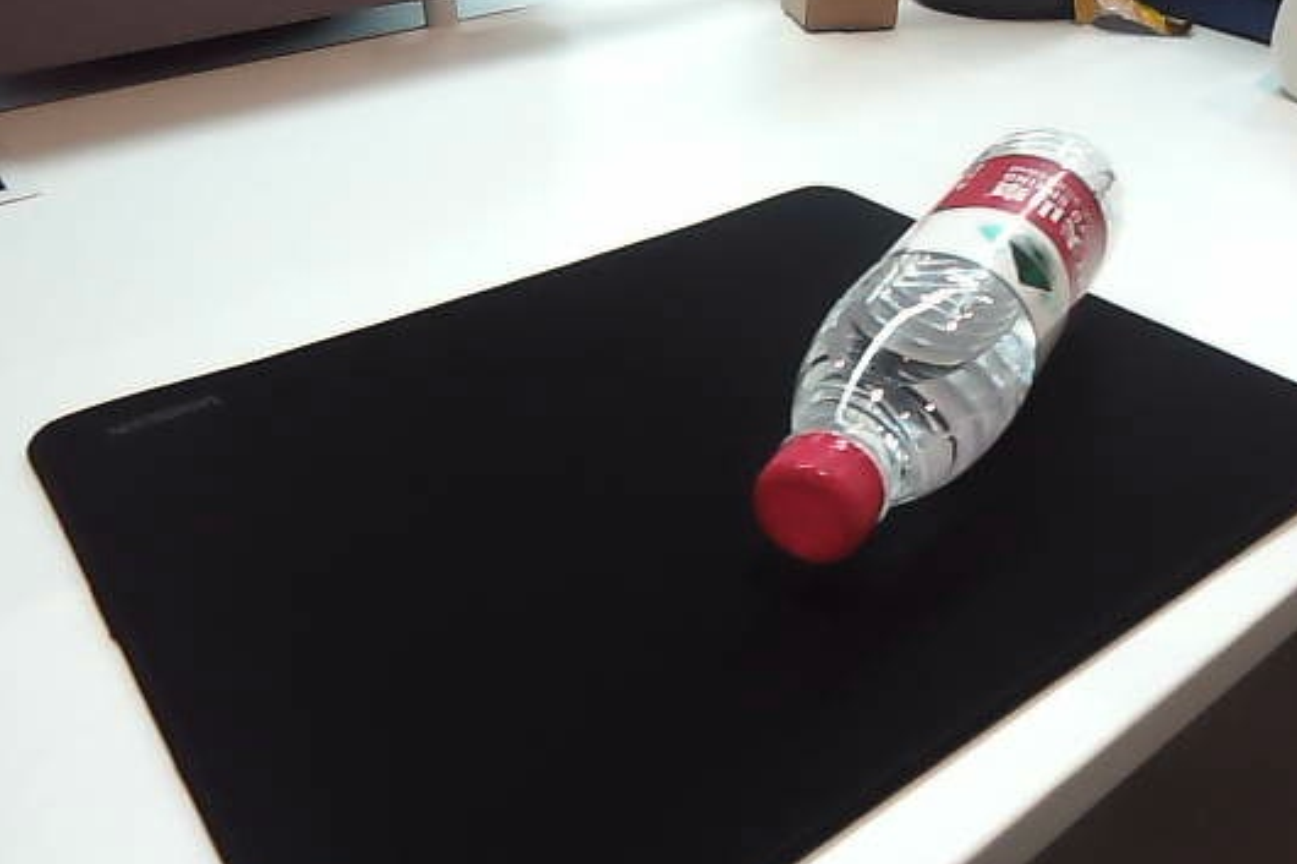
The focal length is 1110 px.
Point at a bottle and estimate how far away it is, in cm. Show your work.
Pixel: (923, 361)
Endpoints: (864, 275), (1009, 418)
Apparent size = √((1009 − 864)² + (418 − 275)²) = 204 px
Actual size ≈ 6.1 cm
Depth = focal length × actual size / apparent size = 1110 × 6.1 / 204 = 33.2 cm
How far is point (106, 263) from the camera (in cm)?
47.9
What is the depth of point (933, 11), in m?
0.817
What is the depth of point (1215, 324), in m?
0.432
